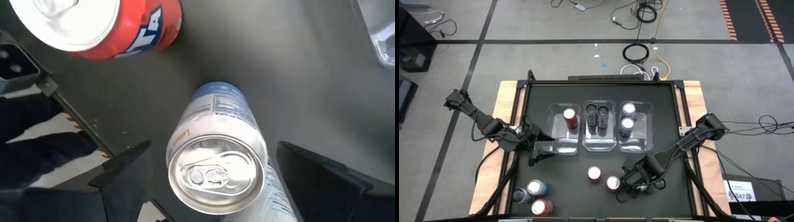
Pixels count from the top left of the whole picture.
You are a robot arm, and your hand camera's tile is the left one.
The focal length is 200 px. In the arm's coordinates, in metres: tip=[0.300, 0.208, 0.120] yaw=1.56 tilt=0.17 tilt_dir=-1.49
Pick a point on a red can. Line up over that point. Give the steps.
Red can: at (102, 25)
Spot straight below the gripper: (217, 143)
Gap right in the image ≈ -0.058 m
Gap up in the image ≈ 0.061 m
Image right, in the arm's axes = (cos(yaw), sin(yaw)) = (cos(1.56), sin(1.56)) = (0.011, 1.000)
Image up, in the arm's axes = (-sin(yaw), cos(yaw)) = (-1.000, 0.011)
Move = gap right × image right + gap up × image up = -0.058 × (0.011, 1.000) + 0.061 × (-1.000, 0.011) = (-0.062, -0.057) m
Target = tip + move = (0.300, 0.208) + (-0.062, -0.057) = (0.238, 0.151) m
Distance to move = √((-0.062)² + (-0.057)²) = 0.084 m
Lined up already (within 0.02 m)? 0.084 ≥ 0.02, so no
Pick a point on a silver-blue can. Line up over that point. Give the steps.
Silver-blue can: at (217, 161)
Spot straight below the gripper: (217, 143)
Gap right in the image ≈ 0.000 m
Gap up in the image ≈ -0.012 m
Image right, in the arm's axes = (cos(yaw), sin(yaw)) = (cos(1.56), sin(1.56)) = (0.011, 1.000)
Image up, in the arm's axes = (-sin(yaw), cos(yaw)) = (-1.000, 0.011)
Move = gap right × image right + gap up × image up = 0.000 × (0.011, 1.000) + (-0.012) × (-1.000, 0.011) = (0.012, 0.000) m
Target = tip + move = (0.300, 0.208) + (0.012, 0.000) = (0.312, 0.208) m
Distance to move = √(0.012² + 0.000²) = 0.012 m
Lined up already (within 0.02 m)? 0.012 < 0.02, so yes
